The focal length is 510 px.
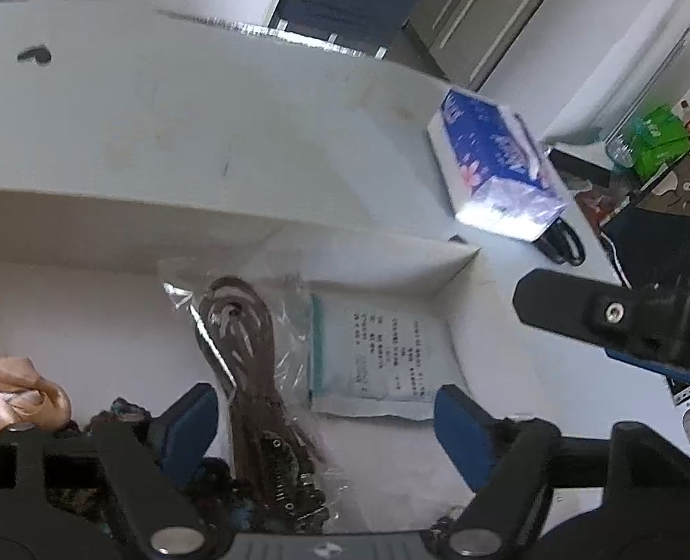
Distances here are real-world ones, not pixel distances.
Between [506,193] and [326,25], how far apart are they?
117.0cm

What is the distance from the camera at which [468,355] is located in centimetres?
29.1

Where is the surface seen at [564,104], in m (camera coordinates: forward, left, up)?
(1.608, -0.788, 0.625)

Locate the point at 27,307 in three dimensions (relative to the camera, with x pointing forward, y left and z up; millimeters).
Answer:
(201, 147, -13)

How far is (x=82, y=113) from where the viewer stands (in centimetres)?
28.8

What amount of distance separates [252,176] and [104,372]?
16.7cm

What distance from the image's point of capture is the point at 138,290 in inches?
9.20

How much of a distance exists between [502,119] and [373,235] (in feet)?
0.715

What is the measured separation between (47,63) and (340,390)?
1.010ft

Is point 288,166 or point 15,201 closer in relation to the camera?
point 15,201

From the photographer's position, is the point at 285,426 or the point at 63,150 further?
the point at 63,150

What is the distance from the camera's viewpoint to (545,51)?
65.43 inches

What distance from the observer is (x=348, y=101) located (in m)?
0.424

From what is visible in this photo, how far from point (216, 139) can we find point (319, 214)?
89 millimetres

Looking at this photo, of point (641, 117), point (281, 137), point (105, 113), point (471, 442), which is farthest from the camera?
point (641, 117)

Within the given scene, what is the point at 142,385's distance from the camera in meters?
0.208

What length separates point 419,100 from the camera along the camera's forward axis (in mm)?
485

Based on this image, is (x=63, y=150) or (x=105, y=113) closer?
(x=63, y=150)

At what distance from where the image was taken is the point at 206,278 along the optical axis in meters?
0.241

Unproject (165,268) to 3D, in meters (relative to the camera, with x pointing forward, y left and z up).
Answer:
(0.234, 0.087, 0.006)

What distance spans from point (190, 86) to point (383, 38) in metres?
1.238

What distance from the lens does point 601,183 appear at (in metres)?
1.645

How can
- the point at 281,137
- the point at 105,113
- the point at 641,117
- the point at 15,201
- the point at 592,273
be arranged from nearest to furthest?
the point at 15,201
the point at 105,113
the point at 281,137
the point at 592,273
the point at 641,117
